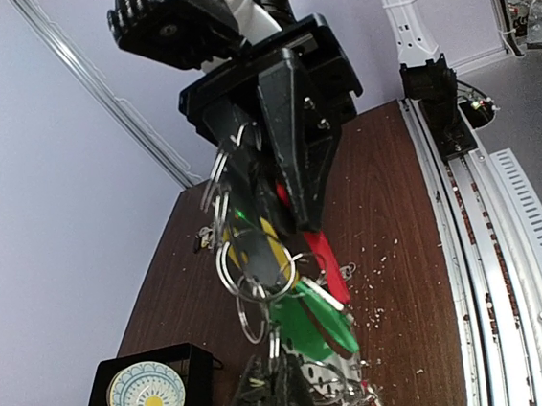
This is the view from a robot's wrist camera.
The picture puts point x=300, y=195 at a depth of 13 centimetres.
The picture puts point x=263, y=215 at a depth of 13 centimetres.
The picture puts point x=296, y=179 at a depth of 14 centimetres.
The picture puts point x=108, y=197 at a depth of 78 centimetres.
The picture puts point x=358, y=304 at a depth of 42 centimetres.
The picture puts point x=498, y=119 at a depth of 47 centimetres.
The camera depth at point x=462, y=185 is 44 centimetres.
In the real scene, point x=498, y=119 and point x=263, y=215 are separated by 55 centimetres, point to point.
